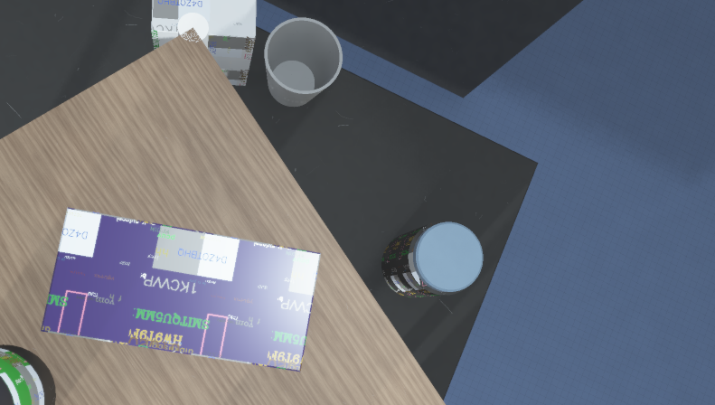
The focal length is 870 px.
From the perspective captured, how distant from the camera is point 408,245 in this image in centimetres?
85.5

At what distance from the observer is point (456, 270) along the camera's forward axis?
0.829m

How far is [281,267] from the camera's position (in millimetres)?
460

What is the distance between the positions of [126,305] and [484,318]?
1305mm

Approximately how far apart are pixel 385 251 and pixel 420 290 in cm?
10.6

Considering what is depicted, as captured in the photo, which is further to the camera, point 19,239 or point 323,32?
point 323,32

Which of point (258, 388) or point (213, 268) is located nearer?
point (213, 268)

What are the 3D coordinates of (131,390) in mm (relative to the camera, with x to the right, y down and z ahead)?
(-133, 110, 514)

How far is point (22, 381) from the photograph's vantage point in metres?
0.426

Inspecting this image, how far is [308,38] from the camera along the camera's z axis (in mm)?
920

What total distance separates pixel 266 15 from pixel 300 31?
806 millimetres

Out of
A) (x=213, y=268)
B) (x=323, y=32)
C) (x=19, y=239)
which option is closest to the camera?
(x=213, y=268)

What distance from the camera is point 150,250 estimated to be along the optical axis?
17.68 inches

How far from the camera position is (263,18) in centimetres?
168.0

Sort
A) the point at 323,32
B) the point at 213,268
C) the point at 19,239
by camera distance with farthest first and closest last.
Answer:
the point at 323,32 > the point at 19,239 > the point at 213,268

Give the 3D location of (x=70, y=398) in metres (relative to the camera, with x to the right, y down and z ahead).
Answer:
(-0.167, 0.114, 0.507)

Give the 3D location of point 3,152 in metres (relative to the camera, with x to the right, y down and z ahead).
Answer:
(-0.209, -0.030, 0.518)

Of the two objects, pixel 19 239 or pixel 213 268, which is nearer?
pixel 213 268

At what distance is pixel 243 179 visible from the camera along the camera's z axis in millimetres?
541

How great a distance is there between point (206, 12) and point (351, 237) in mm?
303

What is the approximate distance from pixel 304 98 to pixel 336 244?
392 millimetres

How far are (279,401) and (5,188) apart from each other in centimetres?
20.6

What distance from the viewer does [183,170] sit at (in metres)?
0.536
